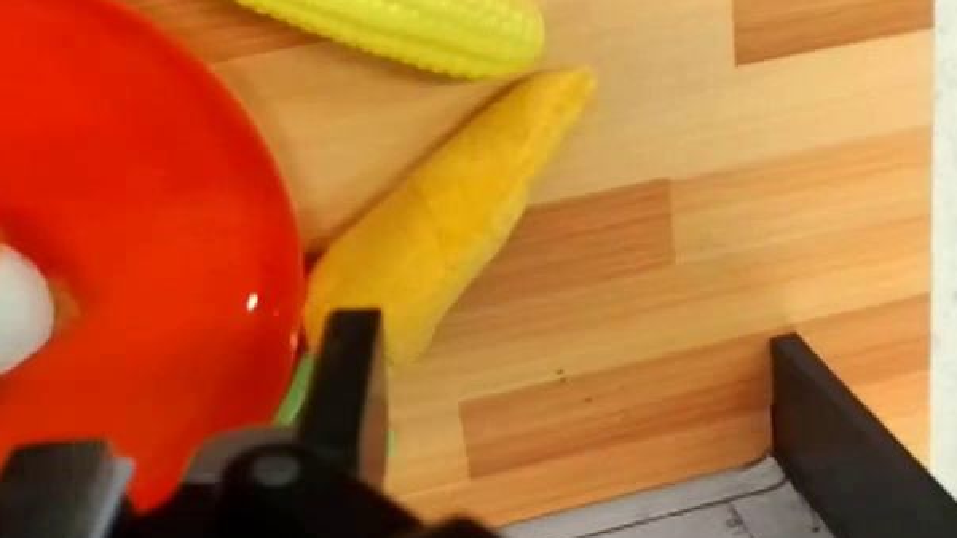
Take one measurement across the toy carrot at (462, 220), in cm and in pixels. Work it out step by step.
Real size: about 3.4 cm
Edge pixels: (403, 176), (500, 249)
Size in the image = sqrt((500 - 403)^2 + (249 - 176)^2) = 121 px
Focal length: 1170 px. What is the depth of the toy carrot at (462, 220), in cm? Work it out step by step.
Distance = focal length * real size / size in the image = 1170 * 3.4 / 121 = 32.9 cm
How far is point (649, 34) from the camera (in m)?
0.334
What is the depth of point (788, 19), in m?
0.342
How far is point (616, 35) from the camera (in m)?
0.332
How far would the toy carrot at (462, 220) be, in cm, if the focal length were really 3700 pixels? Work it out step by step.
Distance = focal length * real size / size in the image = 3700 * 3.4 / 121 = 104.0 cm
